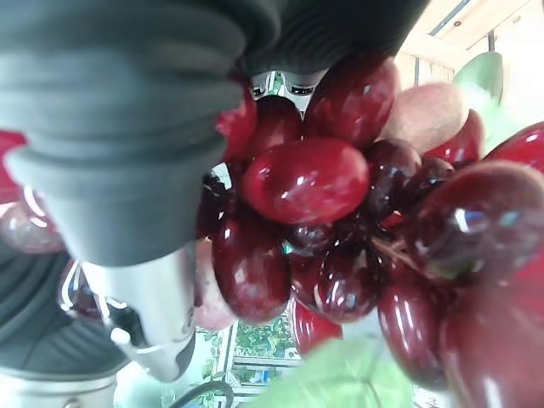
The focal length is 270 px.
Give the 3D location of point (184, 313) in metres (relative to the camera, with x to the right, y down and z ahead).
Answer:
(-0.020, 0.025, 0.071)

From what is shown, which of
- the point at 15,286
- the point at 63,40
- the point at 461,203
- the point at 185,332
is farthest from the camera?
the point at 15,286

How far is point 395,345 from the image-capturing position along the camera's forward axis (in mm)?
69

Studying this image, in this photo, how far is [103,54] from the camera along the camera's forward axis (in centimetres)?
3.5

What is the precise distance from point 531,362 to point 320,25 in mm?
81

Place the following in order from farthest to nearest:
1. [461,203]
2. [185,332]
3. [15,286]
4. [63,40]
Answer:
1. [15,286]
2. [185,332]
3. [461,203]
4. [63,40]

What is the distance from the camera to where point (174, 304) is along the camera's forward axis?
0.222ft

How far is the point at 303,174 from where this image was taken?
6.5cm

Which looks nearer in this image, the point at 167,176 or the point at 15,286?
the point at 167,176

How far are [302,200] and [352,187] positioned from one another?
0.013 m

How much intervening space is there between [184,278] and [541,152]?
0.327 ft

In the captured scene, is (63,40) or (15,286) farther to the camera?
(15,286)

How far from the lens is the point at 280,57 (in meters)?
0.074

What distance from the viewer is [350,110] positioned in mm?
70

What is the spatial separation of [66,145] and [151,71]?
0.059 ft

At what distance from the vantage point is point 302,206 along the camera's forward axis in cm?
6.7

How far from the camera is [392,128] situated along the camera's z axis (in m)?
0.080

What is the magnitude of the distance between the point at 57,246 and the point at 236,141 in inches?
3.16

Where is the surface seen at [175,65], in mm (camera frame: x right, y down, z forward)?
(-12, -23, 40)

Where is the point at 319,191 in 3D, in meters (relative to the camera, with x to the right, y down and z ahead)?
(0.014, -0.006, 0.064)

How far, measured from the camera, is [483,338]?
0.054m

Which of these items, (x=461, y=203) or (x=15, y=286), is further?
(x=15, y=286)

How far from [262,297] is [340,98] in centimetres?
5.8
